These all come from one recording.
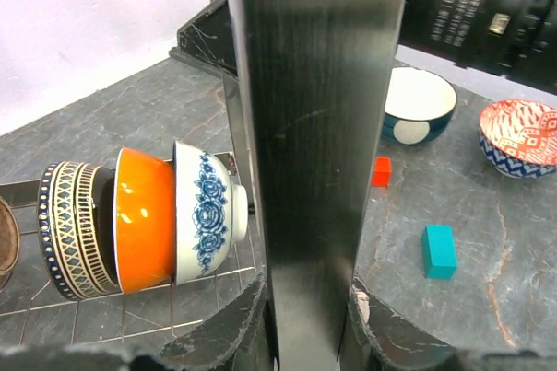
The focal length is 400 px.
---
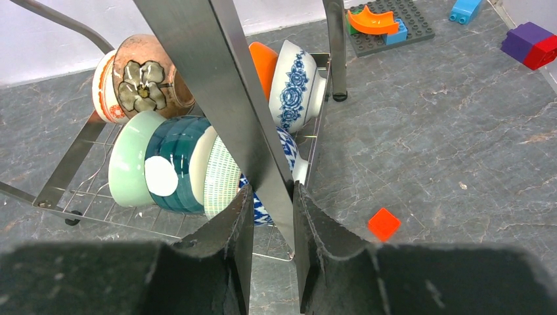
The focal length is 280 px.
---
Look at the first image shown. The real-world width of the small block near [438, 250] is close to 3 centimeters.
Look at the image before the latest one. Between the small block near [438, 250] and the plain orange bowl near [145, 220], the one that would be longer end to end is the plain orange bowl.
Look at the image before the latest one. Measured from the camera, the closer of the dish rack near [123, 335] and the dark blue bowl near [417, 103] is the dish rack.
